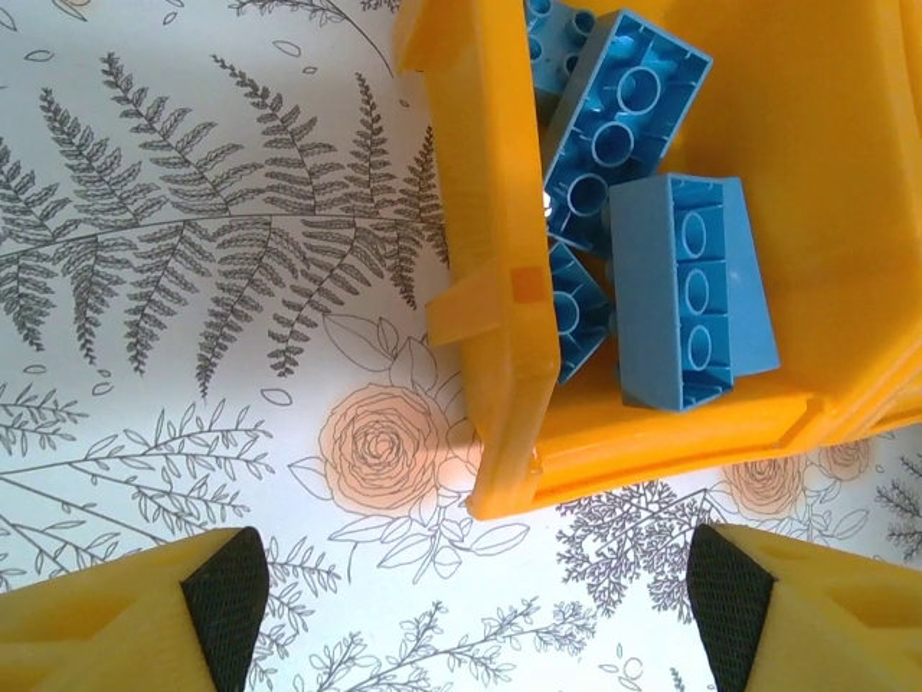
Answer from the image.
With the least rotation, the arm should get the blue brick at (636, 82) off the edge of the image. Should the camera yaw right or left?
left
Scanning this image left to right, as in English, would you reach the orange-yellow bin at (808, 107) before or after the centre?
after
